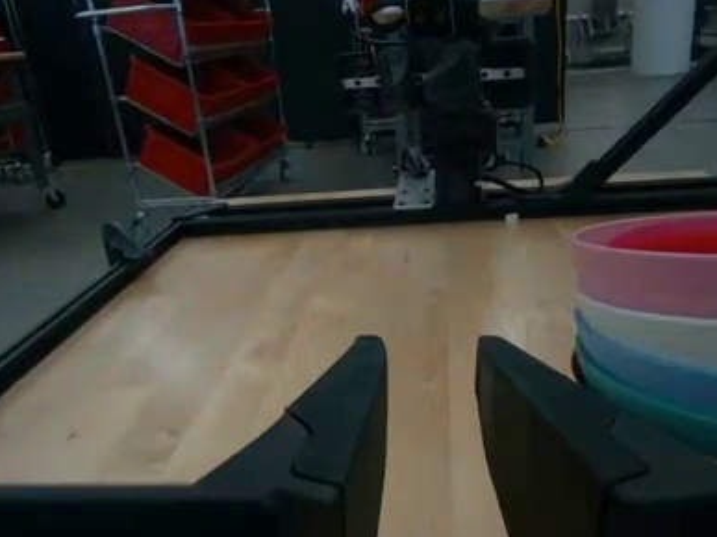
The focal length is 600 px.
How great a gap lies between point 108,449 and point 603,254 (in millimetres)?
331

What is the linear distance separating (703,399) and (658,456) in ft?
0.55

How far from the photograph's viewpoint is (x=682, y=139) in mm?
3388

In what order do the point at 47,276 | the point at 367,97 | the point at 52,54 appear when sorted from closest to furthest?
the point at 367,97, the point at 47,276, the point at 52,54

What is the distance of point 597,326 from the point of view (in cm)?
23.3

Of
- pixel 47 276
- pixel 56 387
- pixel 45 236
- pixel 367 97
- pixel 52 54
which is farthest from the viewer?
pixel 52 54

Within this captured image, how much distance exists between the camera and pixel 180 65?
8.842 ft

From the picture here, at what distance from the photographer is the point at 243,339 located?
20.17 inches

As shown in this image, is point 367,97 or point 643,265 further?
point 367,97

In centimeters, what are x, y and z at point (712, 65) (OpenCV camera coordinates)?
(38.9, -22.3, 63.6)

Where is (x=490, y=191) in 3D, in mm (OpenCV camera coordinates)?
(171, -100, 770)

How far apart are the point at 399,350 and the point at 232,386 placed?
0.421 ft

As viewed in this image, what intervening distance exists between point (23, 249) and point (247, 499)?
352.7 cm

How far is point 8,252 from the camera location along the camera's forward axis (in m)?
3.08

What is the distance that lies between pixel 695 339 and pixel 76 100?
4.45 m

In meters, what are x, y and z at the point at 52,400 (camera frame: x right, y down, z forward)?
(-0.227, 0.099, 0.455)

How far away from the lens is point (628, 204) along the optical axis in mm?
701

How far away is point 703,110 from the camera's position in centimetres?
396.8

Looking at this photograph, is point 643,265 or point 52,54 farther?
point 52,54

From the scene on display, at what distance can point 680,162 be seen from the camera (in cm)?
299.3

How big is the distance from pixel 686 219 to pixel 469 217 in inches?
16.94

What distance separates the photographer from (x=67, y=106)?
4033mm
